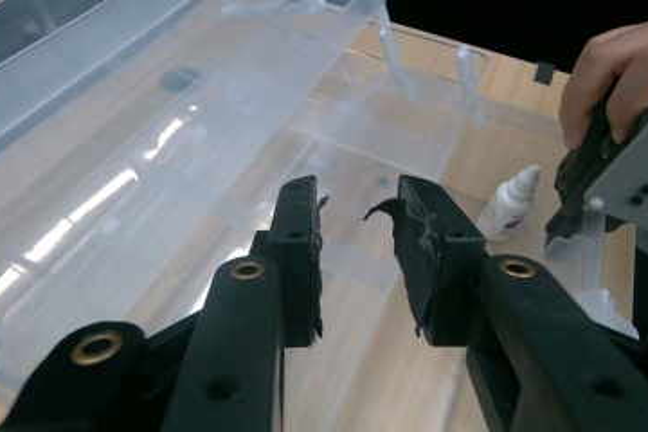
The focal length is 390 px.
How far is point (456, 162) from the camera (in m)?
0.41
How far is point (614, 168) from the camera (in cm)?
17.5
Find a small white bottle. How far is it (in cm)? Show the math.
Pixel: (510, 202)
Edge pixels: (495, 191), (527, 212)
Span in pixels = √((527 - 495)² + (212 - 191)²) = 38 px
Actual span ≈ 2.9 cm
Depth = focal length × actual span / span in pixels = 390 × 2.9 / 38 = 29.8 cm
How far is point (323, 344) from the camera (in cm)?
29.6
